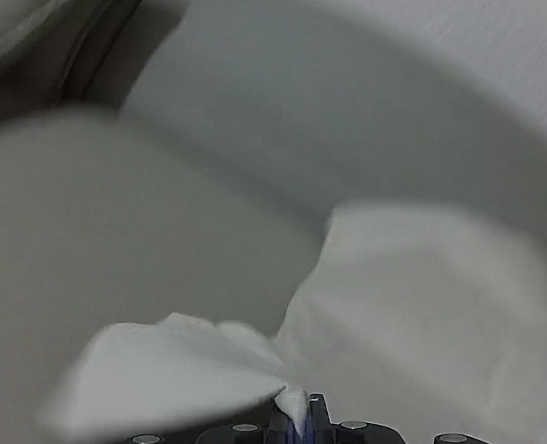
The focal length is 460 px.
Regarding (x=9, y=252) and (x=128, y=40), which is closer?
(x=9, y=252)

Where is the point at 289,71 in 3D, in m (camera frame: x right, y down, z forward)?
(0.018, -0.204, 0.597)

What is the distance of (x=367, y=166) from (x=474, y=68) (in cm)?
26.3

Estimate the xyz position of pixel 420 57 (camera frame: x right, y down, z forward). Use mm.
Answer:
(188, -226, 567)

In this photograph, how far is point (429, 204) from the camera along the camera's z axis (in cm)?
55.6

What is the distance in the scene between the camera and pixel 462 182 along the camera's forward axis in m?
0.548

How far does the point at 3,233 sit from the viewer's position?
35.7 centimetres

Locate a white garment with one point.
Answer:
(431, 306)

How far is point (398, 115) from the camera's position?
567mm

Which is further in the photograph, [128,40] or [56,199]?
[128,40]

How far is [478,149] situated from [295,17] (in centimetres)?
30.5

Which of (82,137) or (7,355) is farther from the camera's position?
(82,137)

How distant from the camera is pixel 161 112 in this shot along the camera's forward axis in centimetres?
63.6

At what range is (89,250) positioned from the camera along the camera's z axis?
38.2 centimetres

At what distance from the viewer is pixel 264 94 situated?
0.604m

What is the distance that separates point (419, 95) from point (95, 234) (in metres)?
0.421

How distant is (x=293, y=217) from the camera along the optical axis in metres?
0.566

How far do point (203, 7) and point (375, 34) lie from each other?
0.825ft
